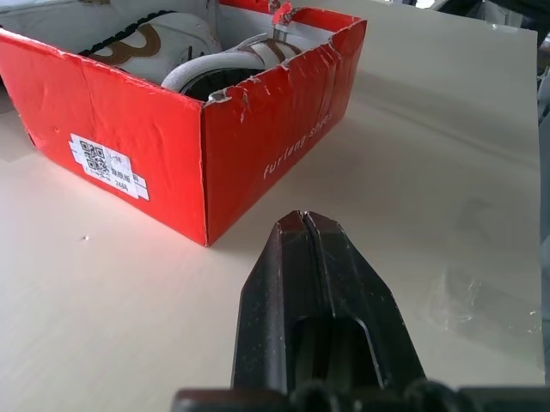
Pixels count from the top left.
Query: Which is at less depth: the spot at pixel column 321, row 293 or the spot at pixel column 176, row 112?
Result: the spot at pixel column 321, row 293
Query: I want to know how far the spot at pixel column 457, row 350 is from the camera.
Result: 15cm
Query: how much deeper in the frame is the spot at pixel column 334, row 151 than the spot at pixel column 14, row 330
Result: 12cm
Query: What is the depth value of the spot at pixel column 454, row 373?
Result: 14cm
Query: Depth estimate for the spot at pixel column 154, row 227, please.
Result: 18cm
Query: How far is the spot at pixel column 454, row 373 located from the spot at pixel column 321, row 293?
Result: 11cm
